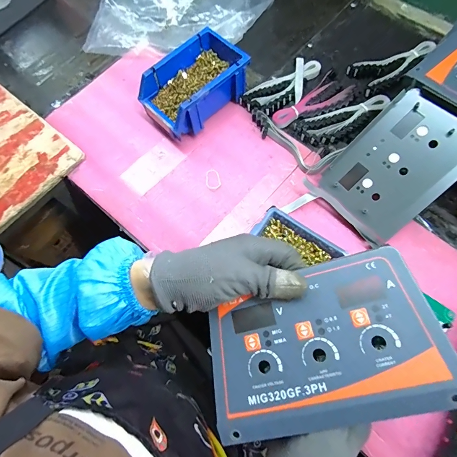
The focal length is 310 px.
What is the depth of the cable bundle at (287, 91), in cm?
53.1
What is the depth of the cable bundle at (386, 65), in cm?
53.4
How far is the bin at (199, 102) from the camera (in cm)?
50.3
